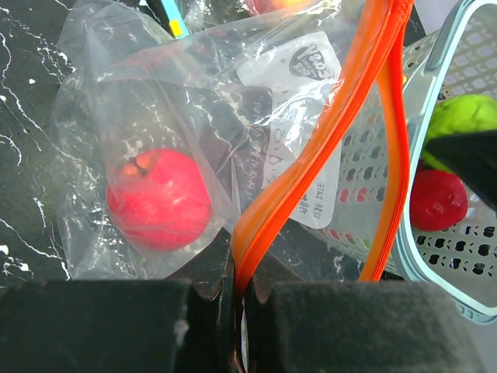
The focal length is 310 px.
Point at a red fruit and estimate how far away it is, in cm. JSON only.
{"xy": [439, 198], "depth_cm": 33.6}
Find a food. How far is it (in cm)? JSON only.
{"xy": [470, 113], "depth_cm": 26.8}
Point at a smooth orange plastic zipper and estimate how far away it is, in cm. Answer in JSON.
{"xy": [261, 221], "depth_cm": 9.3}
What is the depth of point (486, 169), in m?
0.234
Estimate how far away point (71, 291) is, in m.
0.033
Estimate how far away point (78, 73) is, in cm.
28.1
